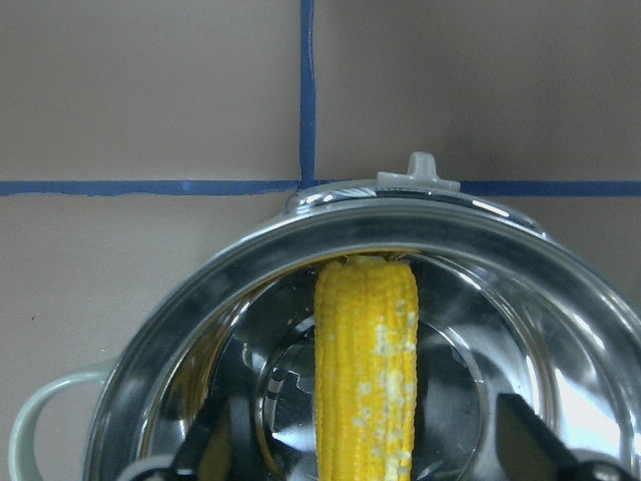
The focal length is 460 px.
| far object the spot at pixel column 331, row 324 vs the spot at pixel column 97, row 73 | spot at pixel column 97, row 73 |
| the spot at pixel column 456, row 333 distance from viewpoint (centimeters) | 26.2 |
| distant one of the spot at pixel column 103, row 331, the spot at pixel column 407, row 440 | spot at pixel column 103, row 331 |
